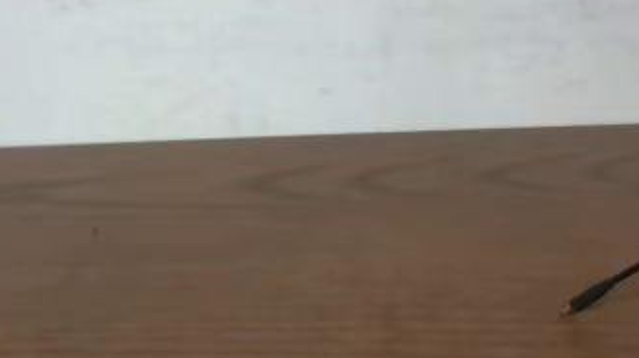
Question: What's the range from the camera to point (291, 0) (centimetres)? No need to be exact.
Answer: Roughly 56 cm

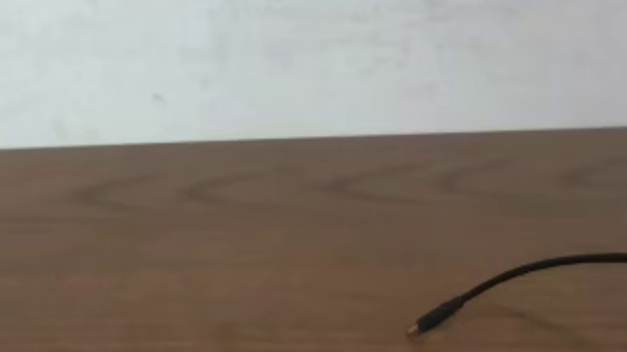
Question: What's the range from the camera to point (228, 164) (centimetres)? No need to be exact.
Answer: Roughly 57 cm

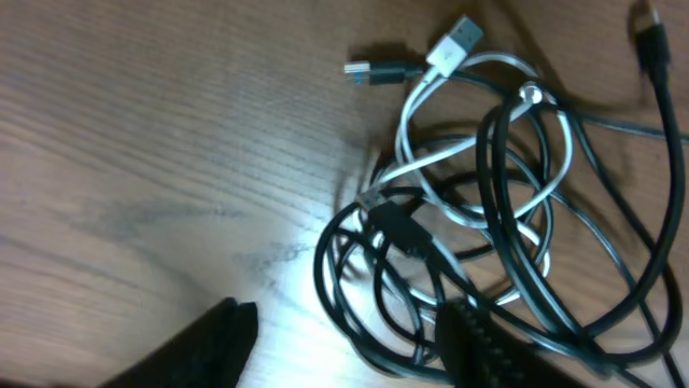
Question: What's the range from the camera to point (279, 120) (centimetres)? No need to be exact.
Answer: Roughly 19 cm

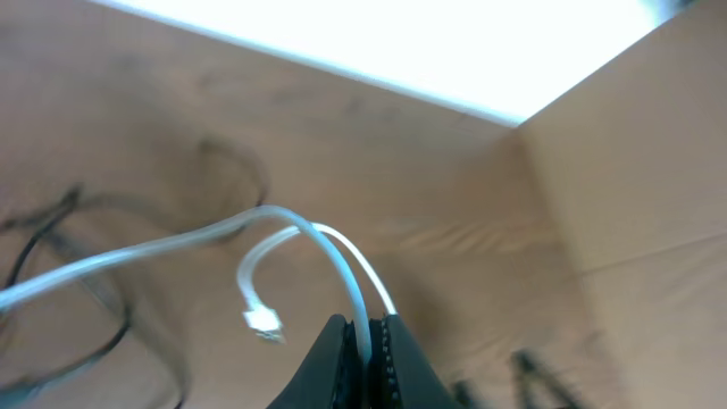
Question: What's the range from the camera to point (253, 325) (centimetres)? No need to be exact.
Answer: Roughly 41 cm

